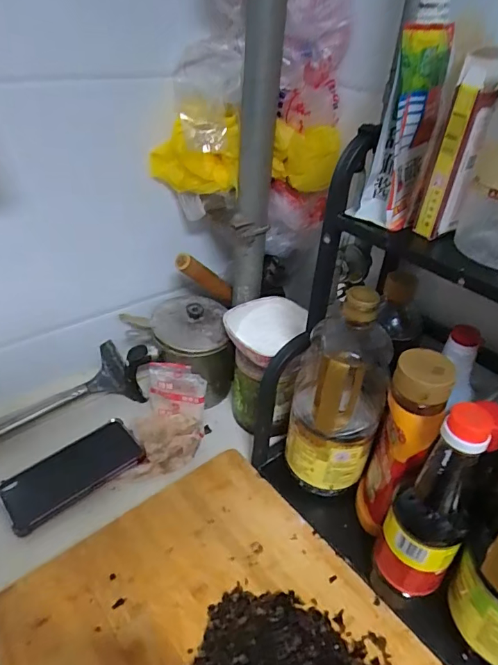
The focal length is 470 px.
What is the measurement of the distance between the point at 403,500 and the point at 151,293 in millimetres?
464

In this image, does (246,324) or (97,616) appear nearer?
(97,616)

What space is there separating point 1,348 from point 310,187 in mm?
461

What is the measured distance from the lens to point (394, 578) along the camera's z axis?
46.8 cm

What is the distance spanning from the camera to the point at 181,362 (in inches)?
25.40

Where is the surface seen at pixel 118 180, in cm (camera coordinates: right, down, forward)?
(-17.9, -20.9, 63.4)

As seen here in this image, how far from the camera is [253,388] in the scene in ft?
2.033

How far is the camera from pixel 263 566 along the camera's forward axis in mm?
506

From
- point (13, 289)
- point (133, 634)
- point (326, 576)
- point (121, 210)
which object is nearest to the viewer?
point (133, 634)

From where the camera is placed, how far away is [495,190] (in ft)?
1.075

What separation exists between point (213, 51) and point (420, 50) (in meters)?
0.278

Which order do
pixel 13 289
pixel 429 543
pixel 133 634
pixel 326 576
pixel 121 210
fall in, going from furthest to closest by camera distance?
pixel 121 210 > pixel 13 289 > pixel 326 576 > pixel 133 634 > pixel 429 543

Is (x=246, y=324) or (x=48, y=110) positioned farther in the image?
(x=246, y=324)

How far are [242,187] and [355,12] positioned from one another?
0.226 m

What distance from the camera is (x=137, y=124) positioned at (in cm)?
57.1

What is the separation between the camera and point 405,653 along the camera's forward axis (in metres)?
0.443

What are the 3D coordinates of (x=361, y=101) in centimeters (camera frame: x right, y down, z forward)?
(12.7, -26.1, 51.6)

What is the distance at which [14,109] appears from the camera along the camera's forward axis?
502 mm

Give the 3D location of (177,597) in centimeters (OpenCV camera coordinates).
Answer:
(-7.2, 26.6, 48.0)

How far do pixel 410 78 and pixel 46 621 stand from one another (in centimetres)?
57.6

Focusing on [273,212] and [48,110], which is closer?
[48,110]

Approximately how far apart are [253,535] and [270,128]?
477mm

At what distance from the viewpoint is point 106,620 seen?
46.1 cm
